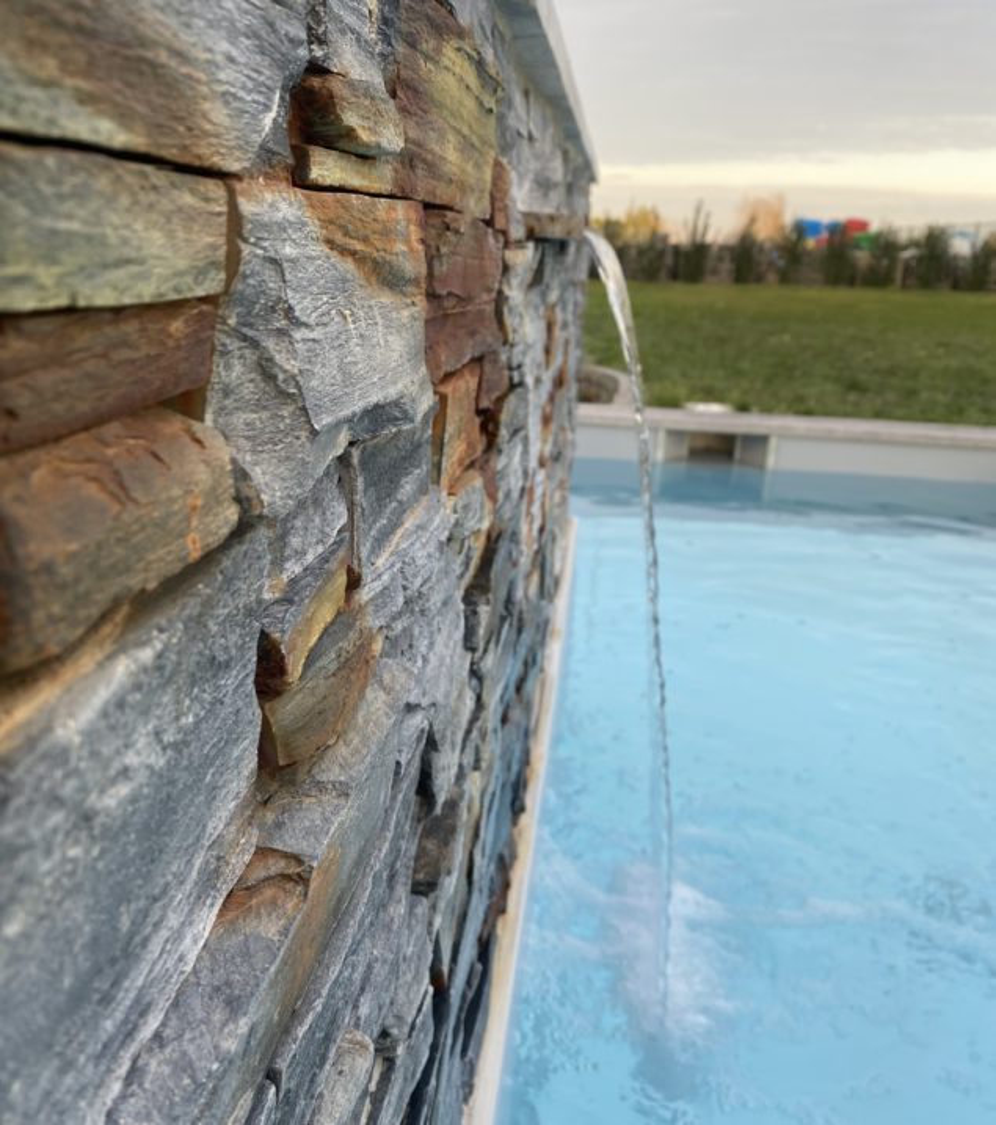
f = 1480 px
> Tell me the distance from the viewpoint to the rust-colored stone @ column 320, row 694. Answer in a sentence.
The rust-colored stone @ column 320, row 694 lies at roughly 697 millimeters from the camera.
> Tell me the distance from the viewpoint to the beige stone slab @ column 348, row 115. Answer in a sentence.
The beige stone slab @ column 348, row 115 lies at roughly 650 millimeters from the camera.
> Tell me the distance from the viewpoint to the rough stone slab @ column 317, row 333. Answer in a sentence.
The rough stone slab @ column 317, row 333 lies at roughly 637 millimeters from the camera.
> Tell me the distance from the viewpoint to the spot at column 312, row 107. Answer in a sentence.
The spot at column 312, row 107 lies at roughly 635 millimeters from the camera.
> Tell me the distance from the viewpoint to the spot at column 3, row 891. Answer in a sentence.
The spot at column 3, row 891 lies at roughly 459 millimeters from the camera.
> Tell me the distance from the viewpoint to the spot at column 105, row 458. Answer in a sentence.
The spot at column 105, row 458 lies at roughly 501 millimeters from the camera.
